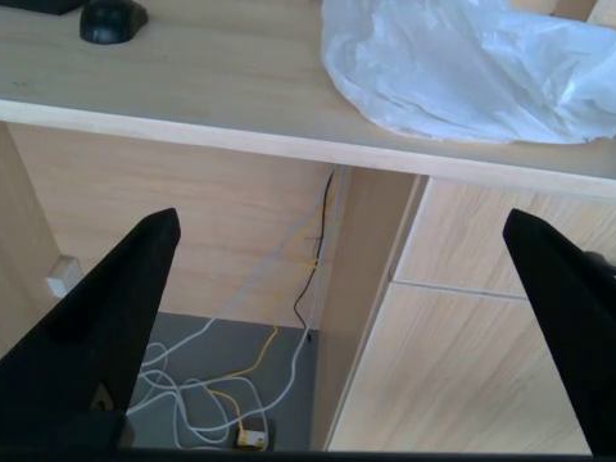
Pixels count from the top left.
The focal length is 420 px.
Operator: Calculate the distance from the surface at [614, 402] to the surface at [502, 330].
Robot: Looks like 41.6 cm.
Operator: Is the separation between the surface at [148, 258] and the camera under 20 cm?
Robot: yep
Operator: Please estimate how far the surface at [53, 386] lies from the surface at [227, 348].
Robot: Roughly 119.8 cm.
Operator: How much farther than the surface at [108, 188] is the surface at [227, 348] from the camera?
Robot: 23.7 cm, approximately.
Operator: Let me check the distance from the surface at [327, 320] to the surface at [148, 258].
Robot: My estimate is 87.2 cm.
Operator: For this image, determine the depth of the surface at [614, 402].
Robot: The depth is 8.2 cm.
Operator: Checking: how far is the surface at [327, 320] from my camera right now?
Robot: Looks like 94.8 cm.
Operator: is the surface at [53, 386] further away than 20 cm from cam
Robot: nope
